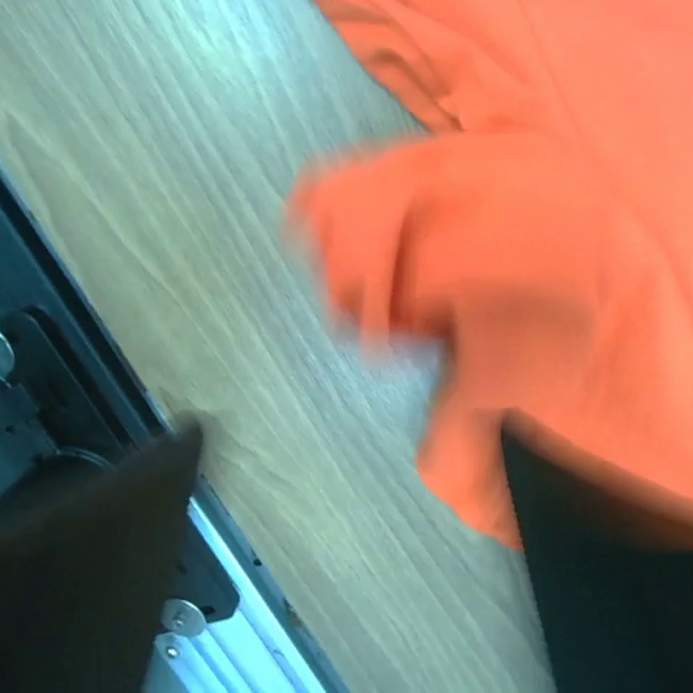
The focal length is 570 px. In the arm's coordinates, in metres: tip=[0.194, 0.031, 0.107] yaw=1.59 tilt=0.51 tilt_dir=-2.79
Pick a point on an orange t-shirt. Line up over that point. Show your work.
Orange t-shirt: at (606, 224)
Where the gripper would land: (396, 306)
Error right in the image ≈ 0.078 m
Error up in the image ≈ 0.036 m
Image right, in the arm's axes = (cos(yaw), sin(yaw)) = (cos(1.59), sin(1.59)) = (-0.019, 1.000)
Image up, in the arm's axes = (-sin(yaw), cos(yaw)) = (-1.000, -0.019)
Move = error right × image right + error up × image up = 0.078 × (-0.019, 1.000) + 0.036 × (-1.000, -0.019) = (-0.037, 0.077) m
New position = tip + move = (0.194, 0.031) + (-0.037, 0.077) = (0.157, 0.108) m
Length of the move = √((-0.037)² + 0.077²) = 0.085 m
Lined up already (within 0.02 m)? 0.085 ≥ 0.02, so no
